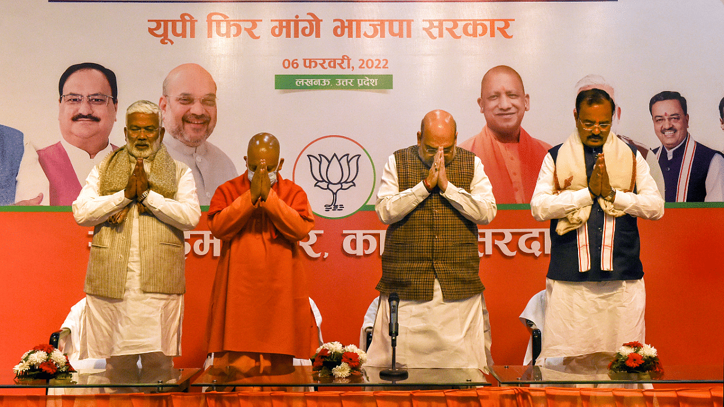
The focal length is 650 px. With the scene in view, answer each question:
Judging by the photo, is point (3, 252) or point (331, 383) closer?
point (331, 383)

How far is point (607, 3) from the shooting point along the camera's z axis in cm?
482

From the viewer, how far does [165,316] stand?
12.0 feet

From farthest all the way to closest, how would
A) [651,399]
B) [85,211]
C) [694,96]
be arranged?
[694,96] → [85,211] → [651,399]

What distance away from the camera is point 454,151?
373 centimetres

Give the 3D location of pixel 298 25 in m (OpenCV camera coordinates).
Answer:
(-0.47, -1.33, 4.87)

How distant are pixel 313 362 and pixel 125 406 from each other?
2.91 feet

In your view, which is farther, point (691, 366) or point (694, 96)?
point (694, 96)

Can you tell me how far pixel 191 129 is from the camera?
4855mm

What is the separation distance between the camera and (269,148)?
141 inches

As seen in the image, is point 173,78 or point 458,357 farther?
point 173,78

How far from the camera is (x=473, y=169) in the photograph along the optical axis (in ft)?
12.5

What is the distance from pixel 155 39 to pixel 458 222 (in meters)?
2.71

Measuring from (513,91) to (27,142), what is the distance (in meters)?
3.61

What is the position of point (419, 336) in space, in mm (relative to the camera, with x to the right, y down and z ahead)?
(324, 757, 3713)

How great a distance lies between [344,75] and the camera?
16.0 ft

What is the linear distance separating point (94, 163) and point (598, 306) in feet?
11.9

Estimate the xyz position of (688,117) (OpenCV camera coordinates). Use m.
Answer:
(2.40, -0.63, 4.80)

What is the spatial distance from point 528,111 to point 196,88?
2.47 metres

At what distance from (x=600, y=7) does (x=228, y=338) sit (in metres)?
3.54

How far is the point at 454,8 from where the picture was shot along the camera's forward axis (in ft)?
15.9

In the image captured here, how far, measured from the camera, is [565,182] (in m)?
3.78

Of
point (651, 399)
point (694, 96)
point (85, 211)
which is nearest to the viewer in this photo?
point (651, 399)
